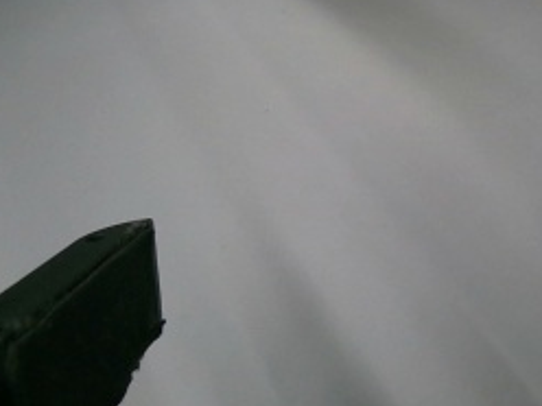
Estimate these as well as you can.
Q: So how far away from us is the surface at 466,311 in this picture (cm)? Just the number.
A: 13.2
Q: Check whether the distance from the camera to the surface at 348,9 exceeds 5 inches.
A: yes
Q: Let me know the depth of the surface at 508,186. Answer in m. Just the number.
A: 0.152
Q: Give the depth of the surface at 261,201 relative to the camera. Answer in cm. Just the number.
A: 17.7
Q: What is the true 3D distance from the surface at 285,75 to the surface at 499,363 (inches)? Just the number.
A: 5.9
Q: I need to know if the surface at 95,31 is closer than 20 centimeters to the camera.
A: no
